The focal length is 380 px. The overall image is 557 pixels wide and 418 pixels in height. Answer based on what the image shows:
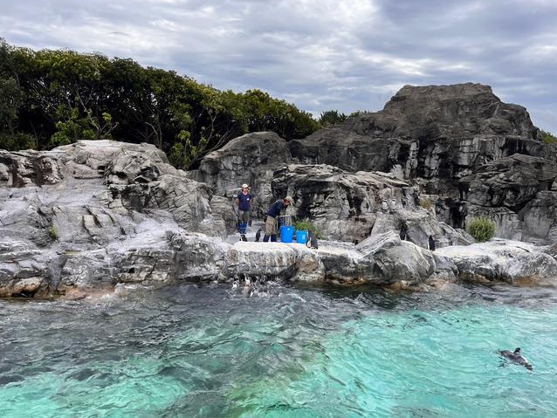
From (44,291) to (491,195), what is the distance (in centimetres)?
2330

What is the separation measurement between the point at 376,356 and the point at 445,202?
60.4ft

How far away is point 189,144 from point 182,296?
21470mm

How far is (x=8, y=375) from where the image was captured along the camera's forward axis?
257 inches

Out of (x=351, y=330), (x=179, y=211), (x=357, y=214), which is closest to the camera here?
(x=351, y=330)

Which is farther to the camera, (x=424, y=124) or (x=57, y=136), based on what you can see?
(x=424, y=124)

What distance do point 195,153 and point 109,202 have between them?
17.6 metres

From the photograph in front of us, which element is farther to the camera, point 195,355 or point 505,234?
point 505,234

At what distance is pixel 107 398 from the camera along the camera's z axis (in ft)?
20.0

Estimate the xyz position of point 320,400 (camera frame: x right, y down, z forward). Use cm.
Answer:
(71, 321, 635)

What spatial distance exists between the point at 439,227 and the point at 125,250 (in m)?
14.4

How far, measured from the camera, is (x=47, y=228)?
11.8 metres

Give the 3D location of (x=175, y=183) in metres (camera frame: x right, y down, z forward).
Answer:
(-4.34, -1.07, 16.12)

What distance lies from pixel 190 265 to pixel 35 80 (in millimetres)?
23424

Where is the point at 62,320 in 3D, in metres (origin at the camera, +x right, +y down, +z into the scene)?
(-4.95, 2.56, 8.69)

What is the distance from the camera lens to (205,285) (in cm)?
1165

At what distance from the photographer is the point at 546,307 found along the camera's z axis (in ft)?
37.6

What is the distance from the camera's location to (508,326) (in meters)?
10.0

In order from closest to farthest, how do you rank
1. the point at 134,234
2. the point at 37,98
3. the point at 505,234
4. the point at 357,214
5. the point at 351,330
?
the point at 351,330
the point at 134,234
the point at 357,214
the point at 505,234
the point at 37,98

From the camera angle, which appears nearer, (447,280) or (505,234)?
(447,280)

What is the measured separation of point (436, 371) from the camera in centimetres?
755

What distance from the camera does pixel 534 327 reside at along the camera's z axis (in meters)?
10.0

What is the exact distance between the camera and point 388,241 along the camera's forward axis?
13.2m
